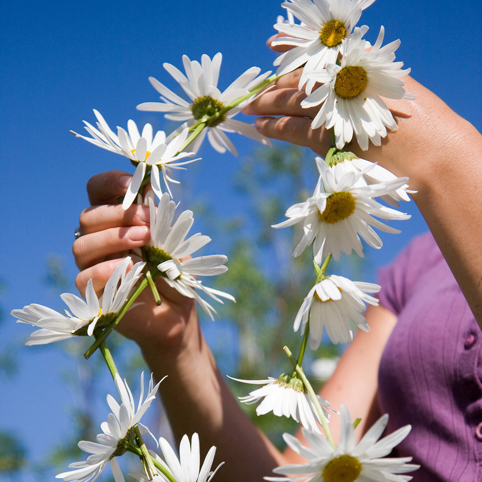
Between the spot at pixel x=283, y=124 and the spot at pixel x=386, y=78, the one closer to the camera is the spot at pixel x=386, y=78.
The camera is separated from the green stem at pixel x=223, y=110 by 39.9 cm.
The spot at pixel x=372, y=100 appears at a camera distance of 35.0 cm.
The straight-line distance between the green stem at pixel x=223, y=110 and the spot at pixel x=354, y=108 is 8.1 cm.
